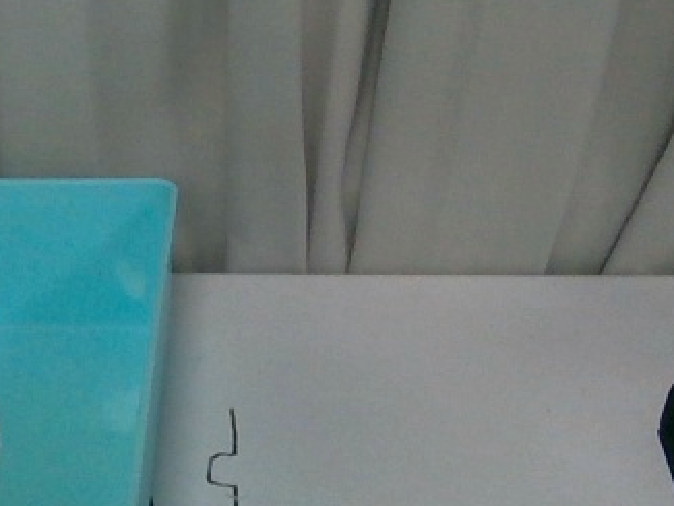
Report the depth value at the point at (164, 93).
Approximately 48.3 centimetres.
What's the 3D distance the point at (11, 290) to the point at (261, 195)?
Approximately 16.3 centimetres.
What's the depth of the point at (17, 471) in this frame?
Approximately 40.4 centimetres.
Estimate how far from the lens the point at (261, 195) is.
Approximately 51.5 centimetres.
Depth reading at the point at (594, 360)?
Approximately 52.2 centimetres.
